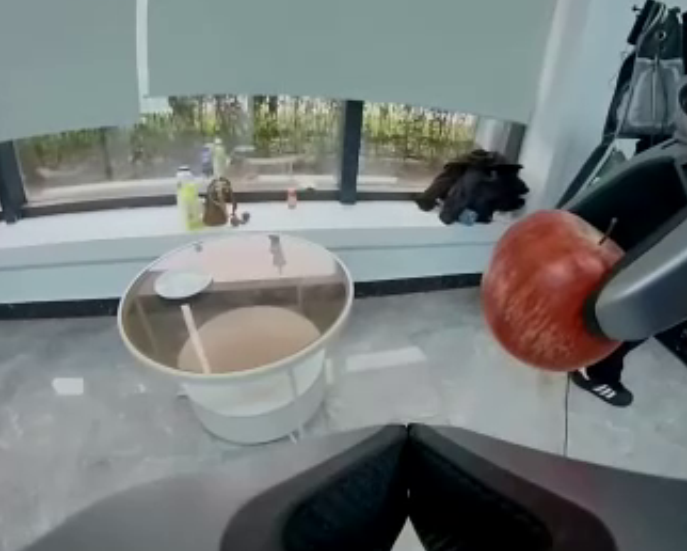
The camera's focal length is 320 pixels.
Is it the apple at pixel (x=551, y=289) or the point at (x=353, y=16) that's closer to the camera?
Closer: the apple at pixel (x=551, y=289)
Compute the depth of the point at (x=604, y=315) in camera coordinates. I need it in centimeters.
I'd say 8.9 centimeters.
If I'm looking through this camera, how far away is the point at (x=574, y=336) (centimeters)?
The point at (x=574, y=336) sits about 10.4 centimeters away.
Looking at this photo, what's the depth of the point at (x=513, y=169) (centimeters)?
158.1 centimeters from the camera.
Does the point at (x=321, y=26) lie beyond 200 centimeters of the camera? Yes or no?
no
